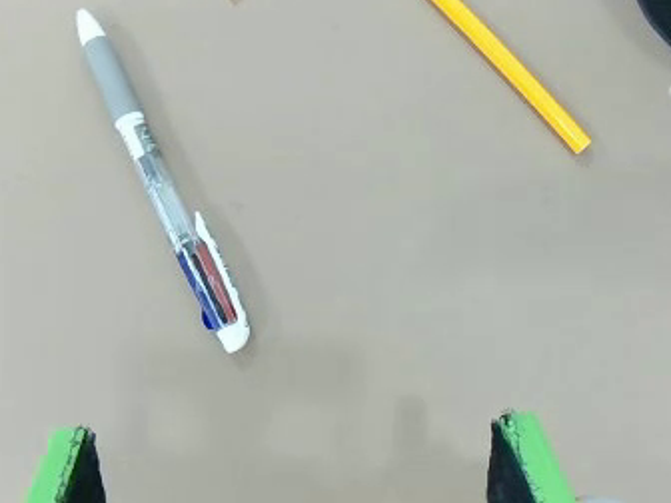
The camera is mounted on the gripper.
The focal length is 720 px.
Query: The white pen at pixel column 162, row 180 — depth?
Options: 253 millimeters | 465 millimeters
Result: 253 millimeters
Query: Need depth of the spot at pixel column 32, row 410 from the camera.
Options: 459 millimeters | 253 millimeters
Result: 253 millimeters
Query: Checking: how far is the white pen at pixel column 162, row 180 from the spot at pixel column 656, row 324?
Options: 603 millimeters | 103 millimeters | 334 millimeters | 185 millimeters
Result: 185 millimeters
Query: Please tell me the depth of the spot at pixel column 646, row 78 as seen from the camera.
Options: 252 millimeters | 430 millimeters
Result: 252 millimeters
